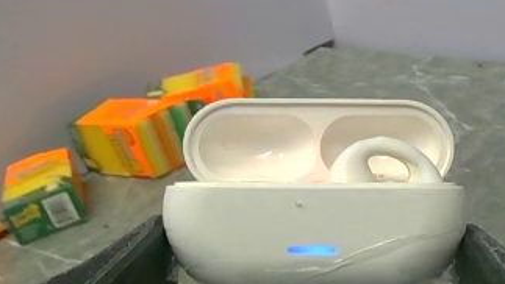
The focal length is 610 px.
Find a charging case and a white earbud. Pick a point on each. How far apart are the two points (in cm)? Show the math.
Charging case: pixel (261, 230), depth ≈ 12.6 cm
White earbud: pixel (352, 167), depth ≈ 14.1 cm
Difference across the image ≈ 2.3 cm
Depth difference = 14.1 - 12.6 = 1.5 cm
Distance = √(difference across the image² + depth difference²) = √(2.3² + 1.5²) = 2.7 cm
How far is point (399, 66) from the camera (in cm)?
88.2
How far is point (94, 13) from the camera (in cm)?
76.5
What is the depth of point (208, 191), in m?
0.13
